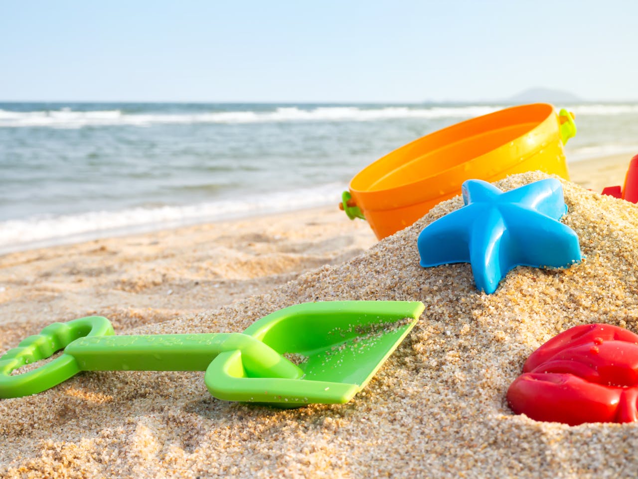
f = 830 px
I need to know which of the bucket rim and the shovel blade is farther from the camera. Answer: the bucket rim
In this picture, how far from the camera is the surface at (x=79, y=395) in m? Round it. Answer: ~0.50m
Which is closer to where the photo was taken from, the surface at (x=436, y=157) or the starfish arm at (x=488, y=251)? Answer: the starfish arm at (x=488, y=251)
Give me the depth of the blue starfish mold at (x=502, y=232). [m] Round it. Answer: ~0.48m
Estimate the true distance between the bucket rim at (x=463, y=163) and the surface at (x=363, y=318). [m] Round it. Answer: ~0.17m
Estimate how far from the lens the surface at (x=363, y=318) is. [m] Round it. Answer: ~0.48m
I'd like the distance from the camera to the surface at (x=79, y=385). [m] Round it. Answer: ~0.51m
